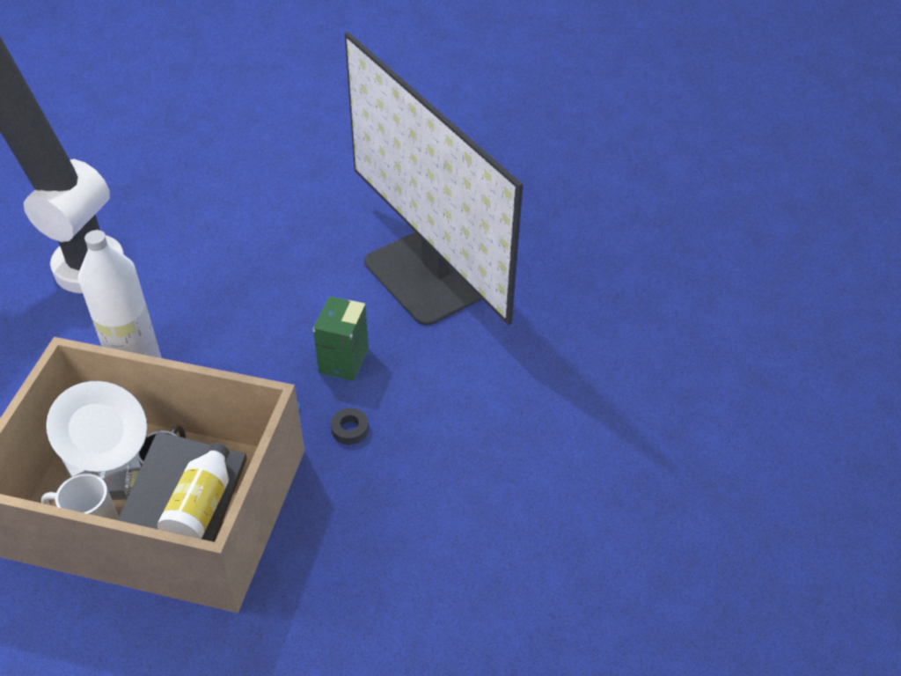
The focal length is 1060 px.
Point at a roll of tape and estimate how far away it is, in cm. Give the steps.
Location: (352, 434)
Endpoints: (331, 426), (368, 426)
Span in pixels = 368 − 331 = 37 px
True span ≈ 6.1 cm
Depth = focal length × true span ÷ span in pixels = 1060 × 6.1 ÷ 37 = 174.8 cm
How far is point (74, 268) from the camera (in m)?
1.968
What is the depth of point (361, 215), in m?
2.131
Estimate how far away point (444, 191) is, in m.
1.796
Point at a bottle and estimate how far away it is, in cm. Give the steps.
Location: (197, 494)
Endpoints: (179, 481), (219, 501)
Span in pixels = √((219 − 179)² + (501 − 481)²) = 45 px
True span ≈ 6.1 cm
Depth = focal length × true span ÷ span in pixels = 1060 × 6.1 ÷ 45 = 143.7 cm
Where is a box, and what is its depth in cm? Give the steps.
Location: (340, 338)
Endpoints: (332, 375), (348, 300)
Span in pixels = √((348 − 332)² + (375 − 300)²) = 77 px
True span ≈ 13.6 cm
Depth = focal length × true span ÷ span in pixels = 1060 × 13.6 ÷ 77 = 187.2 cm
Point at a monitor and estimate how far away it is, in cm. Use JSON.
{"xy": [432, 197], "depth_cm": 184.6}
